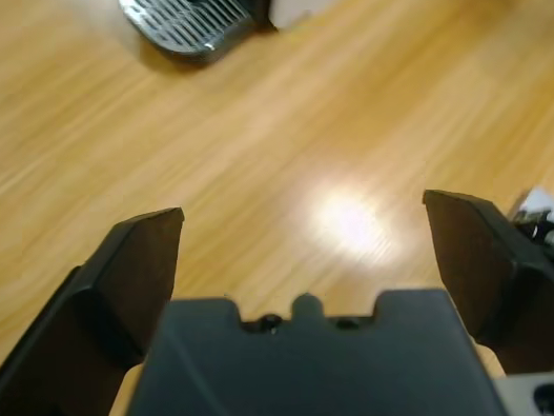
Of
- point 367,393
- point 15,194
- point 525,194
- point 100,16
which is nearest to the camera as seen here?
point 367,393

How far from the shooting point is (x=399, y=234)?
265mm

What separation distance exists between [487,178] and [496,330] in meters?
0.266

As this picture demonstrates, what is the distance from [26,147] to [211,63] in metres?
0.152

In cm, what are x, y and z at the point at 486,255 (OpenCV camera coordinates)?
(5.5, 1.2, 7.8)

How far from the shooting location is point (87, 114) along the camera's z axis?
0.250 metres

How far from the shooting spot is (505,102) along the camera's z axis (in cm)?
31.6

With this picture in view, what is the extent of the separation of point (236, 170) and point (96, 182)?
0.101 meters

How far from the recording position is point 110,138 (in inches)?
9.78

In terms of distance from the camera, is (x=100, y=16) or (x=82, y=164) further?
(x=100, y=16)

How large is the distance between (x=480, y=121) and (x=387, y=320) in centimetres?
33.2

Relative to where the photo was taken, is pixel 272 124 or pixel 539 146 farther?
pixel 539 146

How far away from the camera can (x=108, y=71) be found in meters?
0.260

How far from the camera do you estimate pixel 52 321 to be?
6.6cm

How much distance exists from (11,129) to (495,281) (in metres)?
0.306

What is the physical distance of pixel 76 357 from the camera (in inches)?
2.76

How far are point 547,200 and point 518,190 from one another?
0.089 feet

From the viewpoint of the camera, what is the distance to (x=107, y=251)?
0.275ft

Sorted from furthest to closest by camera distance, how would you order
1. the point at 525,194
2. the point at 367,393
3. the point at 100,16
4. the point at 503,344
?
the point at 525,194 > the point at 100,16 > the point at 503,344 > the point at 367,393

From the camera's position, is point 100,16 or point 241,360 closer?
point 241,360

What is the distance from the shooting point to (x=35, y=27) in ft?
0.853

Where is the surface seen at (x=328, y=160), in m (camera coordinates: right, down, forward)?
(0.045, -0.041, 0.271)

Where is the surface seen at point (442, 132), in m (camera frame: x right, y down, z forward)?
(0.158, -0.073, 0.295)
